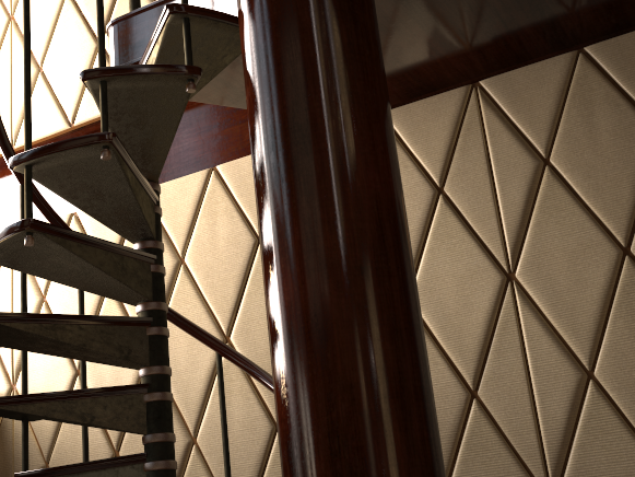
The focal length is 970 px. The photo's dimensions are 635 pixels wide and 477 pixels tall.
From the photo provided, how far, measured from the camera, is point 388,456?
1.74 metres

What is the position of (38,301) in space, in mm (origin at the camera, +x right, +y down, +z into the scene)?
(-1003, 227, 3429)

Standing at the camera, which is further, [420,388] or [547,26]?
[547,26]

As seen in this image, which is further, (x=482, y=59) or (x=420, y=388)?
(x=482, y=59)

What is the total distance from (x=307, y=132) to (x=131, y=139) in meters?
0.68

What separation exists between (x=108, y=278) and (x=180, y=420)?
2.69 feet

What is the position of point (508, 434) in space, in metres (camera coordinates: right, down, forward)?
(0.49, 0.51, 2.57)

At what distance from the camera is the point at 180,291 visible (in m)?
3.15

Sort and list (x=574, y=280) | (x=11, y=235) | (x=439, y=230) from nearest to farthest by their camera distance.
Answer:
(x=11, y=235) → (x=574, y=280) → (x=439, y=230)

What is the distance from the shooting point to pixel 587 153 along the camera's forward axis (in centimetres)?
264

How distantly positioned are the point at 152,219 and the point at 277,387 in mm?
809

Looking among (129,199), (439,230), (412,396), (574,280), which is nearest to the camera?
(412,396)

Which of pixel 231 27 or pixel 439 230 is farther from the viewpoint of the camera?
pixel 439 230

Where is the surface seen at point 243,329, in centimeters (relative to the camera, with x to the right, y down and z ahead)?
(-23, 28, 300)

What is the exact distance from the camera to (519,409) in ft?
8.43

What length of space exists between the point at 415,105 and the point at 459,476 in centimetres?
107

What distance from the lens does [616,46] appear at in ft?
8.78

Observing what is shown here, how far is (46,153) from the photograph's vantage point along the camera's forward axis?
2.19 metres

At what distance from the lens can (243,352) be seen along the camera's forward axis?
118 inches

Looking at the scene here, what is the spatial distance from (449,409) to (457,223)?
20.3 inches

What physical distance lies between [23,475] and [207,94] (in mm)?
1189

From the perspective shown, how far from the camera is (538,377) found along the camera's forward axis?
8.40 ft

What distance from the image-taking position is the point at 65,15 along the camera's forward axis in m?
3.72
